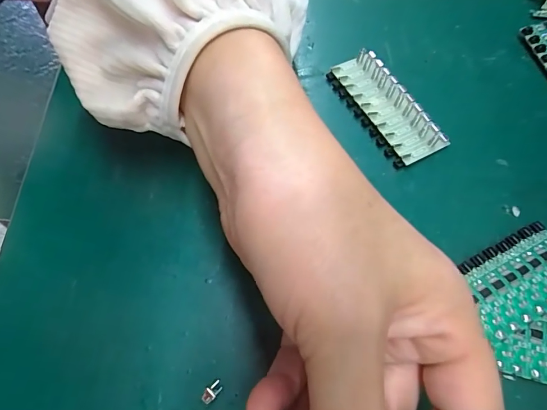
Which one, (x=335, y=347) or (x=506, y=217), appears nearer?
(x=335, y=347)

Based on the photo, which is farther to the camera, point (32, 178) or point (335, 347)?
point (32, 178)

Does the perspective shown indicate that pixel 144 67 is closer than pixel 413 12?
Yes

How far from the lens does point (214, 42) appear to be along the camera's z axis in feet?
0.466

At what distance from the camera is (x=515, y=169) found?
0.691 ft

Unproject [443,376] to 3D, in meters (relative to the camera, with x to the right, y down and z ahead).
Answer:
(0.053, 0.054, 0.115)

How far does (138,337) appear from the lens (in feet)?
0.567

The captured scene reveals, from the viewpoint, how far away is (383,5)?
0.901ft

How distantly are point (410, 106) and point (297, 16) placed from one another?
8.7 centimetres

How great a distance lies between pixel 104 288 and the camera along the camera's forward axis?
18.3 centimetres

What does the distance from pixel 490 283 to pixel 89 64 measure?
0.215m

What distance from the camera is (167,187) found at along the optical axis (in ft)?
0.657

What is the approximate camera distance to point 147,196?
0.658ft

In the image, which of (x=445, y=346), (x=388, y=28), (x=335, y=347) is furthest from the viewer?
(x=388, y=28)

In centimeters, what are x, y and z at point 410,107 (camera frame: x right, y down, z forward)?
(8.2, -5.8, 22.0)

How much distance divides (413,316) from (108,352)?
137 mm

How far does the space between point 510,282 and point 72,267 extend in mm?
215

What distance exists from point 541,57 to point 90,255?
298 mm

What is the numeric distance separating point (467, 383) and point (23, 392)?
0.179m

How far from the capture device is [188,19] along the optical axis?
0.147m

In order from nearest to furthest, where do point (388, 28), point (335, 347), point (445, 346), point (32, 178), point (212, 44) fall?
point (335, 347) < point (445, 346) < point (212, 44) < point (32, 178) < point (388, 28)

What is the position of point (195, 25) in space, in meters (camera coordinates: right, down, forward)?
(-0.031, -0.071, 0.145)

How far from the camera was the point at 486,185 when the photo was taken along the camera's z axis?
8.15 inches
